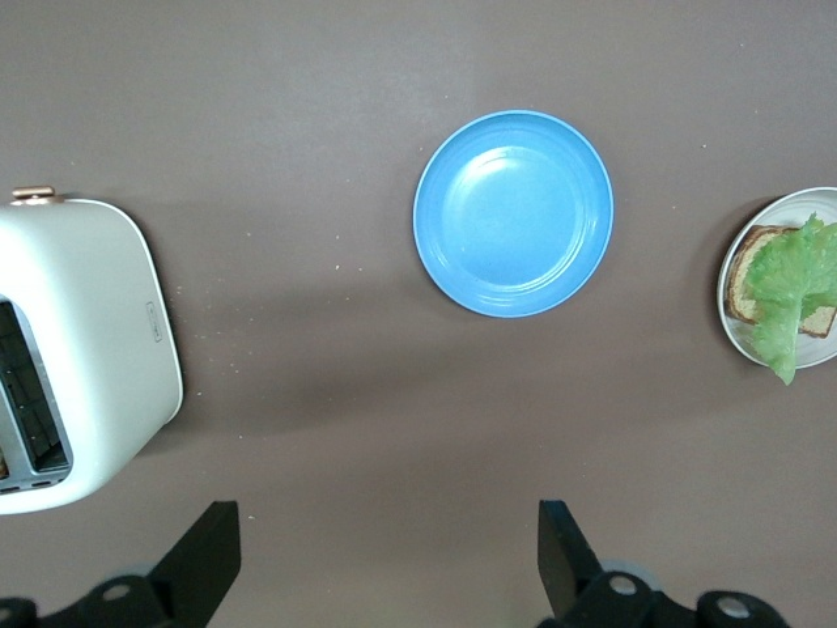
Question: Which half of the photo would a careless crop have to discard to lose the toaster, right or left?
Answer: left

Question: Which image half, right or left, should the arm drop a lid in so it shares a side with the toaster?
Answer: left

